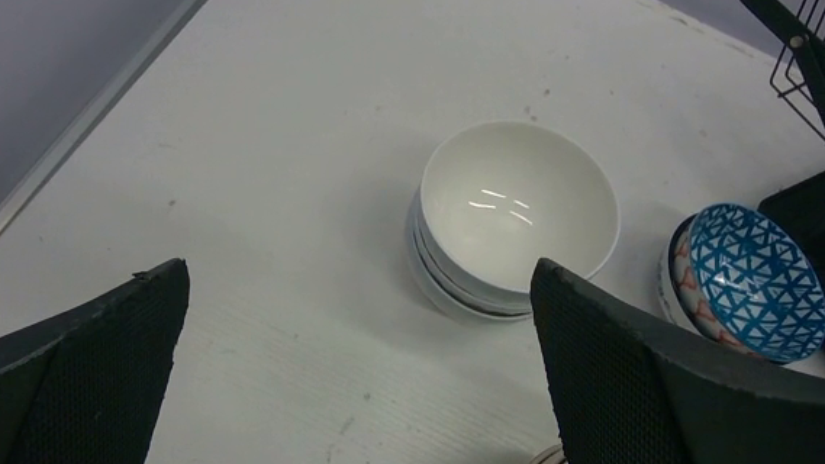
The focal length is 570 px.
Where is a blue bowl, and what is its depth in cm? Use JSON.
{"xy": [757, 280], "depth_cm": 43.6}
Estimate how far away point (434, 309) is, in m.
0.41
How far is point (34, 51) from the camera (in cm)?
38.8
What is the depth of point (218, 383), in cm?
35.6
